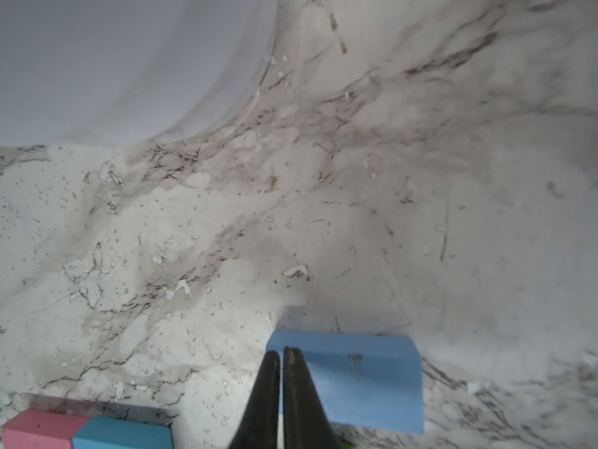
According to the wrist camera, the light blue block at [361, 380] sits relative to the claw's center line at 0.5 centimetres down.
